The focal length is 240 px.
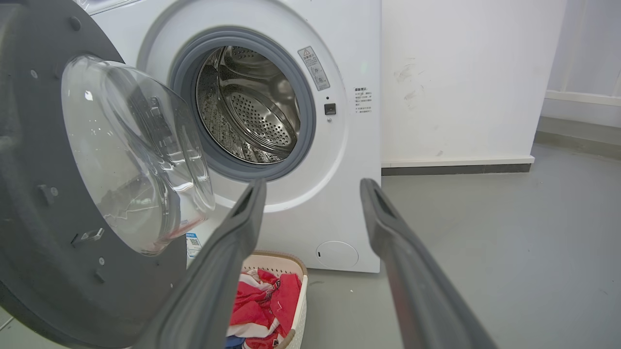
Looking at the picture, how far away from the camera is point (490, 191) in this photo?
36.61 inches

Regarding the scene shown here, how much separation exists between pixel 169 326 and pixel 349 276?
0.702 m

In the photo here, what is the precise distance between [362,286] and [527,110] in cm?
92.8

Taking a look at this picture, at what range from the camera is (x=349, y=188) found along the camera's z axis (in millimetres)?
534

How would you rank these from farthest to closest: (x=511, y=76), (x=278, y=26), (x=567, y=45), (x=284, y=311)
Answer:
1. (x=567, y=45)
2. (x=511, y=76)
3. (x=284, y=311)
4. (x=278, y=26)

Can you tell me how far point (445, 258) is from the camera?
68.7 cm

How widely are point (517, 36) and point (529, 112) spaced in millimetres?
294

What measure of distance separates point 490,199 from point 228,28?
101.9 centimetres

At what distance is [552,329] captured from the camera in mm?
480

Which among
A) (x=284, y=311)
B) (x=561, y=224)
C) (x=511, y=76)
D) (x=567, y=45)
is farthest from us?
(x=567, y=45)

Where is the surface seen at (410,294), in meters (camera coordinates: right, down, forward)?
(0.027, 0.033, 0.064)

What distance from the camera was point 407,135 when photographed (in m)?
1.041

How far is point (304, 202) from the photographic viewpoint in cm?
57.7

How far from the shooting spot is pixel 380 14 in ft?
1.218

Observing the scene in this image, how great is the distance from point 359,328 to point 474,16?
1041 mm

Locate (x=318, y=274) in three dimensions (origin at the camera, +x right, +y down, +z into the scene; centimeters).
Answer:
(2.9, 30.1, 70.6)

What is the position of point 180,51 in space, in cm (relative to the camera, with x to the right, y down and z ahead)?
(-26.3, -24.8, 48.7)

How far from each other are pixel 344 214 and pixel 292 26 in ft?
1.326

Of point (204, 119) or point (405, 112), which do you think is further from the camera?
point (405, 112)

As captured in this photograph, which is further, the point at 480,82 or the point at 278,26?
the point at 480,82

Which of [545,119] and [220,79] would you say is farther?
[545,119]

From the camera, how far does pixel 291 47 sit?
43.9 centimetres

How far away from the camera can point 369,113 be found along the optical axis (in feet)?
1.465
